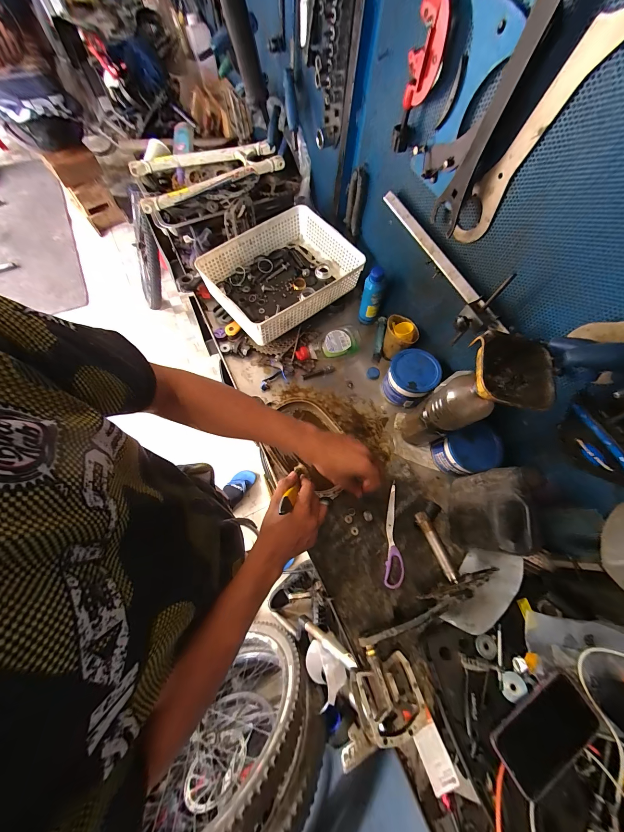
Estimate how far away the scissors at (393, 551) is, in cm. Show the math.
Edge pixels: (394, 482), (391, 589)
Actual span parallel to the image plane ≈ 21.1 cm
Apparent span = √((394 - 391)² + (589 - 482)²) = 107 px
Focal length ≈ 280 px
Distance = focal length · actual span / apparent span = 280 · 21.1 / 107 = 55.2 cm
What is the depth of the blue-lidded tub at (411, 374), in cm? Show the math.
Edge pixels: (383, 378), (442, 378)
Actual span parallel to the image plane ≈ 13.1 cm
Apparent span = 442 - 383 = 59 px
Distance = focal length · actual span / apparent span = 280 · 13.1 / 59 = 62.2 cm
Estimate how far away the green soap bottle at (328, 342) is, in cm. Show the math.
Edge pixels: (302, 346), (358, 331)
Actual span parallel to the image plane ≈ 14.4 cm
Apparent span = √((358 - 302)² + (346 - 331)²) = 58 px
Distance = focal length · actual span / apparent span = 280 · 14.4 / 58 = 69.5 cm
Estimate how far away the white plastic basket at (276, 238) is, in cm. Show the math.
Edge pixels: (222, 308), (342, 235)
Actual span parallel to the image plane ≈ 35.1 cm
Apparent span = √((342 - 222)² + (308 - 235)²) = 140 px
Distance = focal length · actual span / apparent span = 280 · 35.1 / 140 = 70.2 cm
